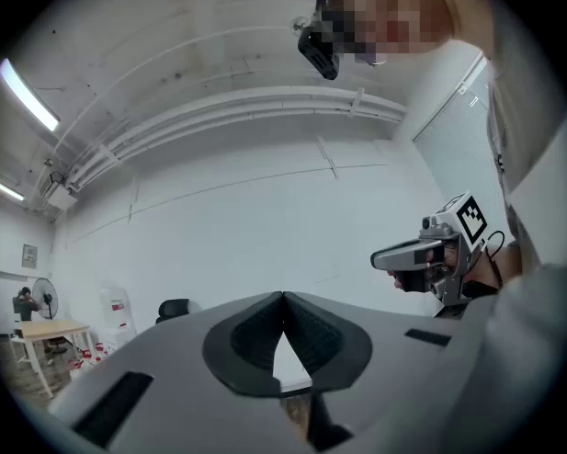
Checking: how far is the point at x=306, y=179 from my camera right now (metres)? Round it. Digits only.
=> 1.28
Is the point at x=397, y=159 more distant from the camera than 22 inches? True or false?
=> true
